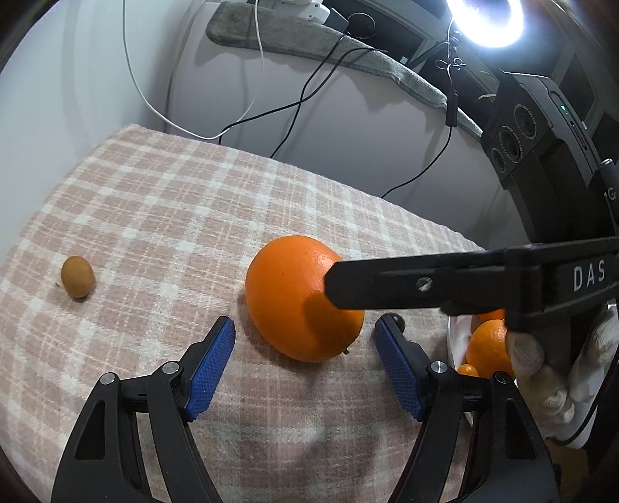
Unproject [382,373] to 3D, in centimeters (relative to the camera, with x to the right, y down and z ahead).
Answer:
(5.8, 8.6, 15.7)

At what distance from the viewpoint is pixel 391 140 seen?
0.399m

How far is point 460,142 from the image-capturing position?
1.251 feet

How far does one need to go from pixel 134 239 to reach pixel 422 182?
1.747 feet

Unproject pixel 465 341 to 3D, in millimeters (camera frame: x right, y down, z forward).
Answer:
(172, 90, 201)

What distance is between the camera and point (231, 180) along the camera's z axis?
0.220 m

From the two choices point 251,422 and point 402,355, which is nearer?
point 402,355

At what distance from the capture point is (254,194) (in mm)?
221

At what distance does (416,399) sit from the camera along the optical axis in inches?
2.42

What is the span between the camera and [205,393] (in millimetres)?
72

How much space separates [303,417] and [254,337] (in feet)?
0.191

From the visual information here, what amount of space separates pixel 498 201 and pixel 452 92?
0.364 meters

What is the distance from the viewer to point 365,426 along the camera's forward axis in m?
0.125

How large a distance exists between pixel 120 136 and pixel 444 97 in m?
0.515

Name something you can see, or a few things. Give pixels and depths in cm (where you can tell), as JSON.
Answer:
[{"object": "ring light", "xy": [491, 19]}, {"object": "white plate", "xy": [455, 348]}, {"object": "pink checked cloth", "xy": [174, 201], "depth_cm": 17.6}, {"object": "large orange", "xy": [293, 298], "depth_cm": 11.1}, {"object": "small brown fruit", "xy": [77, 277]}]

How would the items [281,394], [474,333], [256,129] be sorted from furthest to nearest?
1. [256,129]
2. [474,333]
3. [281,394]

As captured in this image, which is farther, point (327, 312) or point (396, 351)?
point (327, 312)

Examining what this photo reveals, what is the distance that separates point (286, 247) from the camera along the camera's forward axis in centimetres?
12.4
